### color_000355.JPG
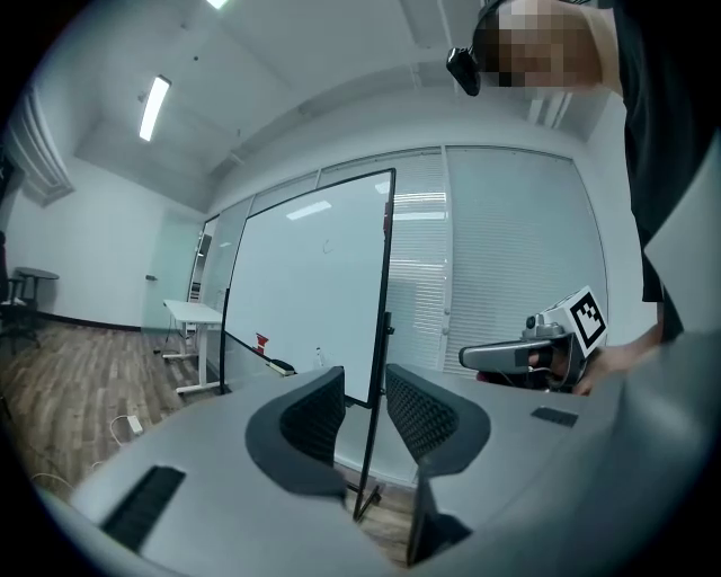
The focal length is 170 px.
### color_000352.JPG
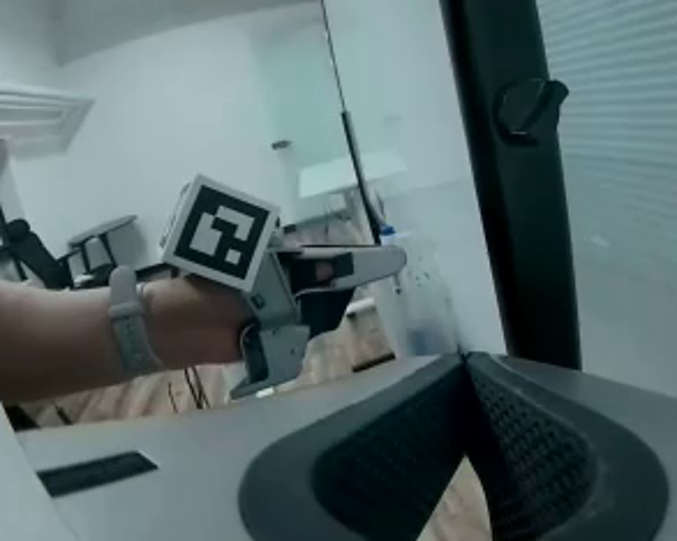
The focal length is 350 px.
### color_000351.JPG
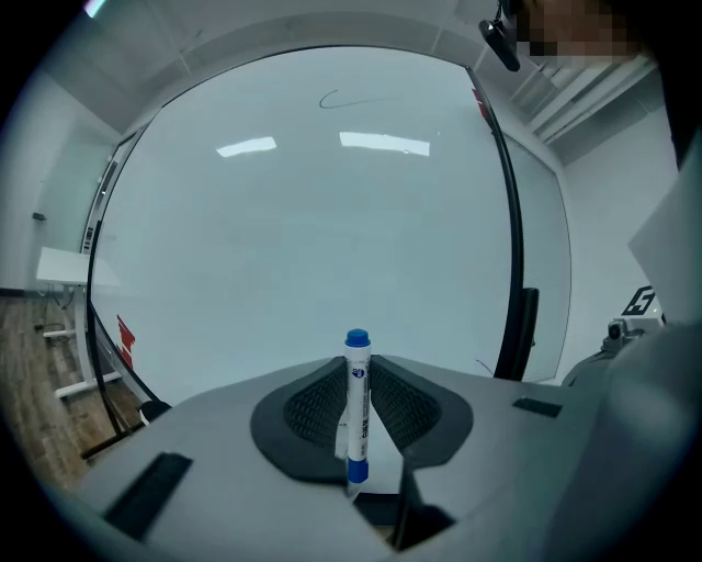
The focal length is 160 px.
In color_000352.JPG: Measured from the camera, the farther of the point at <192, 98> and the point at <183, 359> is the point at <192, 98>.
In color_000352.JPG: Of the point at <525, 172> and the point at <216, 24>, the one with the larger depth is the point at <216, 24>.
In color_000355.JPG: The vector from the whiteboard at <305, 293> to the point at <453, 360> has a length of 32.4 inches.
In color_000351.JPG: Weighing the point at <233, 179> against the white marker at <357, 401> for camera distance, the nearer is the white marker at <357, 401>.
